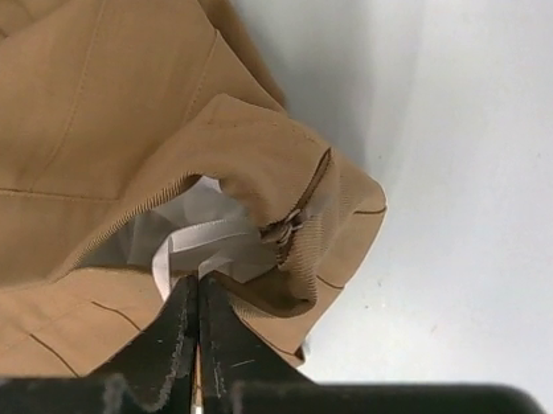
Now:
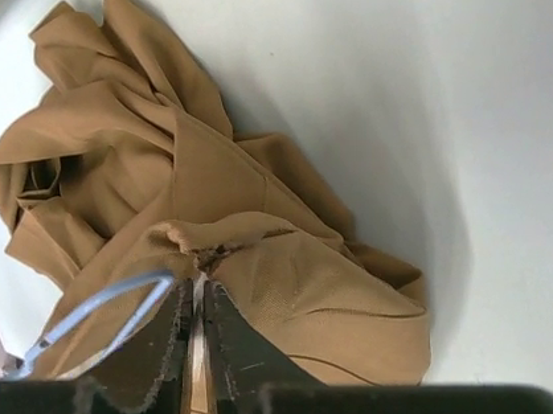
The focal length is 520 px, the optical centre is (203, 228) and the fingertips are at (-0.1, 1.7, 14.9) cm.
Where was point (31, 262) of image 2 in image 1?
out of view
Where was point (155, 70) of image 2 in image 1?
out of view
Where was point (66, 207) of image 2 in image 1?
out of view
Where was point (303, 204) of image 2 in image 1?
[248, 72]
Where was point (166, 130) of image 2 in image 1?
out of view
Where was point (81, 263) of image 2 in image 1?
out of view
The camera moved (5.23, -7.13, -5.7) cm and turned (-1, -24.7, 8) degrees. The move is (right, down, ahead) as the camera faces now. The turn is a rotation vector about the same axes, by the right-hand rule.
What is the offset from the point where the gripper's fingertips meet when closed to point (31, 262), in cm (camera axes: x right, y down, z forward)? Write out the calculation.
Match in image 1: out of view, so can't triangulate
Estimated depth ≈ 36.7 cm
Right of the camera = (x - centre x) · depth / focal length = (31 - 203) · 36.7 / 520 = -12.1 cm
Down from the camera = (y - centre y) · depth / focal length = (262 - 228) · 36.7 / 520 = 2.4 cm
From the fingertips = (right, down, depth) - fingertips = (-12.1, 2.4, 36.7) - (-0.1, 1.7, 14.9) = (-12.0, 0.7, 21.8) cm
Would the fingertips close on that exact spot? no
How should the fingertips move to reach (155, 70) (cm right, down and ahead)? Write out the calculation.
Match in image 1: out of view, so can't triangulate
Estimated depth ≈ 29.0 cm
Right of the camera = (x - centre x) · depth / focal length = (155 - 203) · 29.0 / 520 = -2.7 cm
Down from the camera = (y - centre y) · depth / focal length = (70 - 228) · 29.0 / 520 = -8.8 cm
From the fingertips = (right, down, depth) - fingertips = (-2.7, -8.8, 29.0) - (-0.1, 1.7, 14.9) = (-2.6, -10.5, 14.1) cm
Would the fingertips close on that exact spot? no
